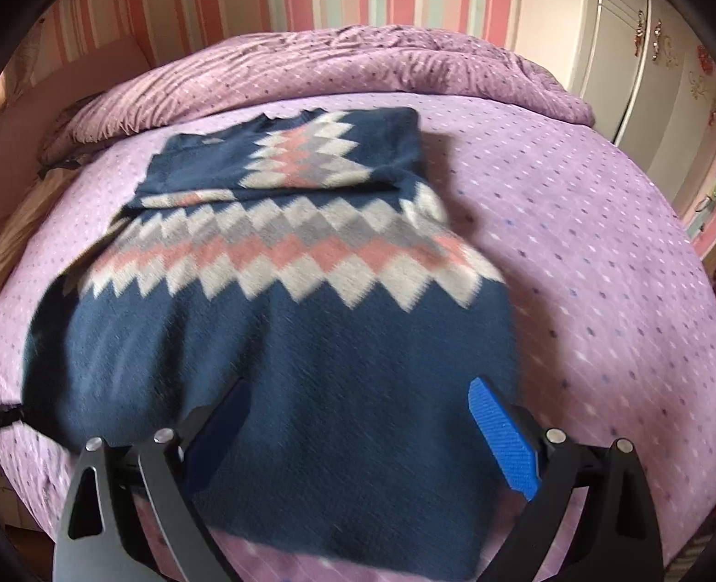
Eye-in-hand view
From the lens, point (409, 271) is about 9.9 in away.
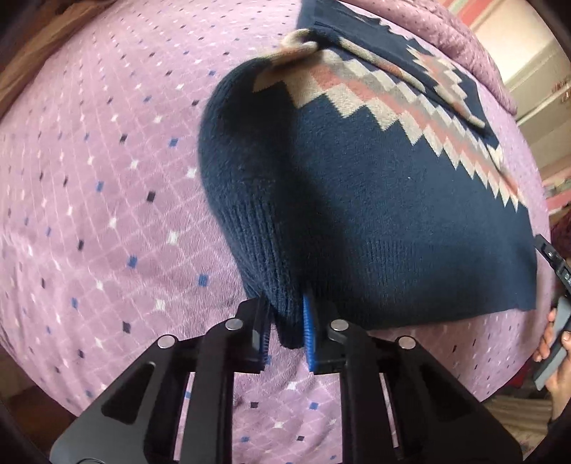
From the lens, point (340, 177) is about 6.3 in away.
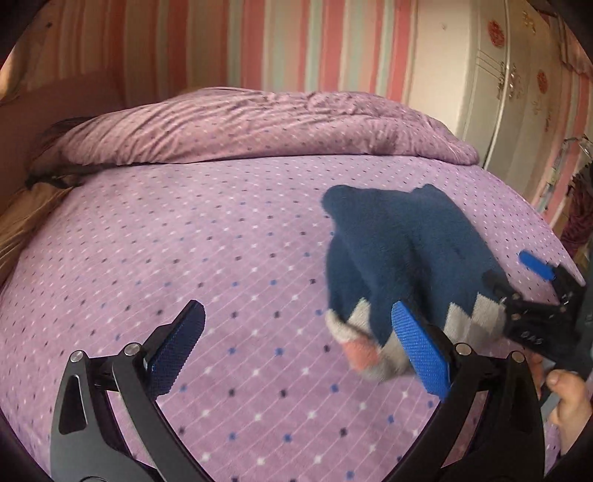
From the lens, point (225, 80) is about 48.2 in away.
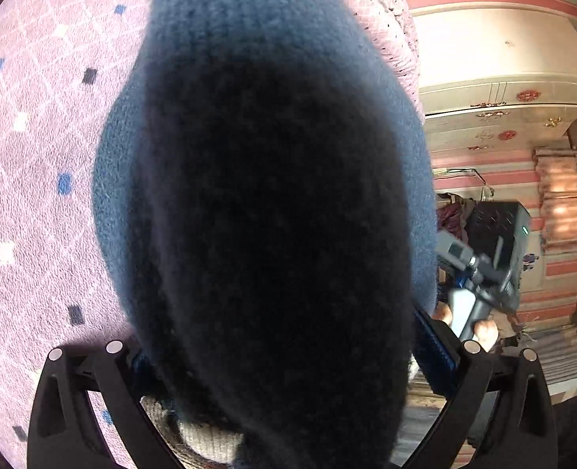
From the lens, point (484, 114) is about 45.3 in away.
